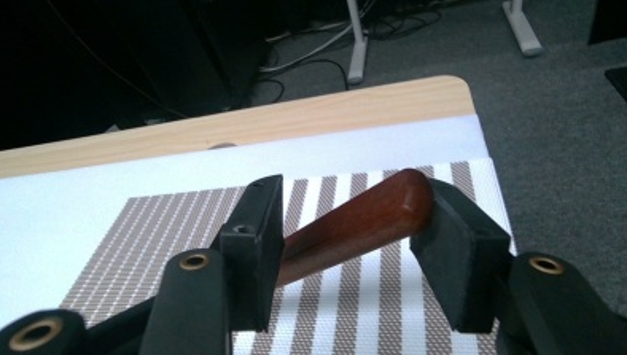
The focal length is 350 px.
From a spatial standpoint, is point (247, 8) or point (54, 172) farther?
point (247, 8)

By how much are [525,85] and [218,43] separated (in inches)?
49.52

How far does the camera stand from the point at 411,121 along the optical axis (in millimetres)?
307

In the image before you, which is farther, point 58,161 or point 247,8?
point 247,8

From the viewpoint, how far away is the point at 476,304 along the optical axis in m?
0.07

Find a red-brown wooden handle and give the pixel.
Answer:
(336,231)

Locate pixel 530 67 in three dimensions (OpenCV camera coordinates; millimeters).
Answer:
(881, -445, 1388)

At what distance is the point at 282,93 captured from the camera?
5.764ft

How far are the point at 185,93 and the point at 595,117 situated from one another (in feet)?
5.20

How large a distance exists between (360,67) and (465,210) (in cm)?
167.5

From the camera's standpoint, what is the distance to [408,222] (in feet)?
0.28

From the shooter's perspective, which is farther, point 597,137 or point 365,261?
point 597,137

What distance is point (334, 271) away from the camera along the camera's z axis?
20.4cm

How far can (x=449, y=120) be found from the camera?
0.26 meters

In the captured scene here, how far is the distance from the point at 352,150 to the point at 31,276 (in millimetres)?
282

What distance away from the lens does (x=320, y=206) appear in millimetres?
241

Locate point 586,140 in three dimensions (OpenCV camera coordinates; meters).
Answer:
(0.857, -0.115, 1.073)

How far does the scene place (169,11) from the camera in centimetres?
132.0
